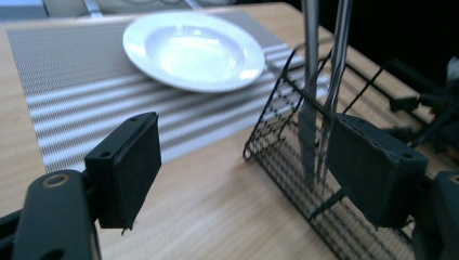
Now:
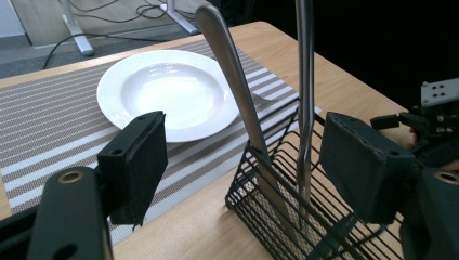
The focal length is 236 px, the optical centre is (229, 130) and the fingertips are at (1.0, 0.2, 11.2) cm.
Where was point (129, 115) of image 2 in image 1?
[153, 63]
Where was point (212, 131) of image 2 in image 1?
[233, 87]
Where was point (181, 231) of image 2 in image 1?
[197, 173]
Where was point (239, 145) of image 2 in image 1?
[258, 106]
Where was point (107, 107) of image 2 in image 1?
[133, 54]
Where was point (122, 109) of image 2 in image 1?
[147, 58]
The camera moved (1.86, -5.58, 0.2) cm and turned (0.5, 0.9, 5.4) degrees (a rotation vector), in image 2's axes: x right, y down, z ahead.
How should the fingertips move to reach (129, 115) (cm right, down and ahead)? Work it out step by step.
In image 1: (153, 63)
Lens distortion: small
Corrected for the turn = (153, 63) rotated by (-0.5, -0.9, -5.4) degrees = (143, 73)
Parallax in y = 73 - 115 = -42 px
Pixels from centre = 73 - 130 = -57 px
Depth = (focal length * move down - pixels from centre * move ahead) / parallax = (236 * (-5.58) - (-57) * 0.2) / (-42) = (-1316.88 - (-11.4)) / (-42) = -1305.48 / (-42) = 31.1 cm
Right of the camera = (x - centre x) * depth / focal length = (129 - 229) * 31.1 / 236 = -13.2 cm
Down from the camera = (y - centre y) * depth / focal length = (115 - 130) * 31.1 / 236 = -2.0 cm
From the fingertips = (right, down, depth) - fingertips = (-13.2, -2.0, 31.1) - (1.0, 0.2, 11.2) = (-14.2, -2.2, 19.9) cm
Would the fingertips close on that exact spot? no
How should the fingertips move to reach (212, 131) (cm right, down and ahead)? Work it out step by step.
In image 1: (233, 87)
Lens distortion: small
Corrected for the turn = (233, 87) rotated by (-0.5, -0.9, -5.4) degrees = (225, 89)
Parallax in y = 89 - 131 = -42 px
Pixels from centre = 89 - 130 = -41 px
Depth = (focal length * move down - pixels from centre * move ahead) / parallax = (236 * (-5.58) - (-41) * 0.2) / (-42) = (-1316.88 - (-8.2)) / (-42) = -1308.68 / (-42) = 31.2 cm
Right of the camera = (x - centre x) * depth / focal length = (212 - 229) * 31.2 / 236 = -2.2 cm
Down from the camera = (y - centre y) * depth / focal length = (131 - 130) * 31.2 / 236 = 0.1 cm
From the fingertips = (right, down, depth) - fingertips = (-2.2, 0.1, 31.2) - (1.0, 0.2, 11.2) = (-3.2, -0.1, 20.0) cm
Would the fingertips close on that exact spot? no
